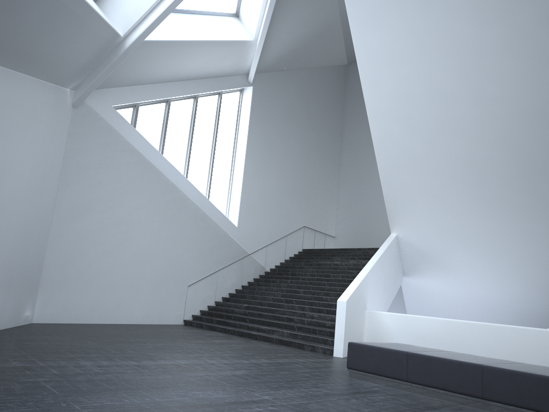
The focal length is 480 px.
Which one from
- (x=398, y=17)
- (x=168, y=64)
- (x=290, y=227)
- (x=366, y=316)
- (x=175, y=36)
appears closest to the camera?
(x=398, y=17)

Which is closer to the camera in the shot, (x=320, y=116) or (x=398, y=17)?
(x=398, y=17)

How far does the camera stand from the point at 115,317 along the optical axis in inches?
535

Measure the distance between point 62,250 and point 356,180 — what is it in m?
16.5

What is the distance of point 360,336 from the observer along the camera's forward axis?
1208cm

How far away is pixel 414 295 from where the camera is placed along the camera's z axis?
60.1 feet

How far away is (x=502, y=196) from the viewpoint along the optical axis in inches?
471

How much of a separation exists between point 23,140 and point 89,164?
343 centimetres

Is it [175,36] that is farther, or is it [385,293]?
[385,293]

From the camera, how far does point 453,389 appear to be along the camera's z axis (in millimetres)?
6570

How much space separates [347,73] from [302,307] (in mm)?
17162

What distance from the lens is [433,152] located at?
12.6 m

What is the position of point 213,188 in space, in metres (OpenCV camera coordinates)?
(-2.35, -0.69, 18.23)

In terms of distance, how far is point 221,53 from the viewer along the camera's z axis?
15.9 meters

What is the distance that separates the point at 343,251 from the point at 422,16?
458 inches

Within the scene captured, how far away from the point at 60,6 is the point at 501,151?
9656 millimetres

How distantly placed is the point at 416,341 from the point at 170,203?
8611 millimetres

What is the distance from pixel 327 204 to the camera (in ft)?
82.0

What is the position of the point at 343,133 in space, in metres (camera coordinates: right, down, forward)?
(3.89, -4.04, 26.64)

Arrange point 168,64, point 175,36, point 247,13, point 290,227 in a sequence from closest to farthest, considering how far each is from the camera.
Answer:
1. point 175,36
2. point 168,64
3. point 247,13
4. point 290,227

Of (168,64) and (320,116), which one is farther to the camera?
(320,116)

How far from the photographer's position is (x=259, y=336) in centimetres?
1285

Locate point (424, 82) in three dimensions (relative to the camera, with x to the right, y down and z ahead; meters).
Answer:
(3.58, -2.94, 11.32)
